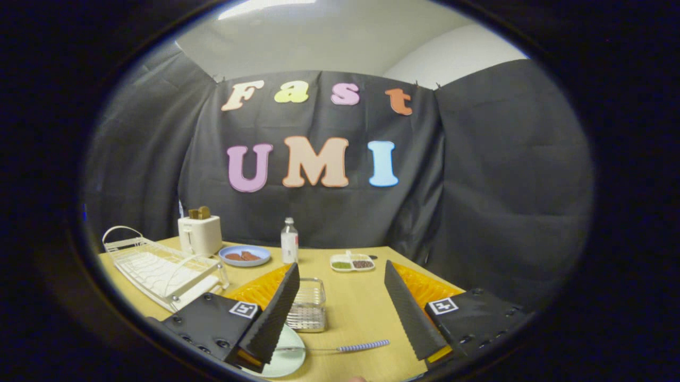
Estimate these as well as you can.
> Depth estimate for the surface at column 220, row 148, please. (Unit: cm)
85.9 cm.
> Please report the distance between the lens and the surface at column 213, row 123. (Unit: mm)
833 mm.
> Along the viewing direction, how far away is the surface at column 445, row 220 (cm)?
91.3 cm.
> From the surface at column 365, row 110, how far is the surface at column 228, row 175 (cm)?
99.0 cm.
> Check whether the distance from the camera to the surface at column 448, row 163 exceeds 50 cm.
Yes.
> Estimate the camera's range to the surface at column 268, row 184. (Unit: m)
0.920 m.
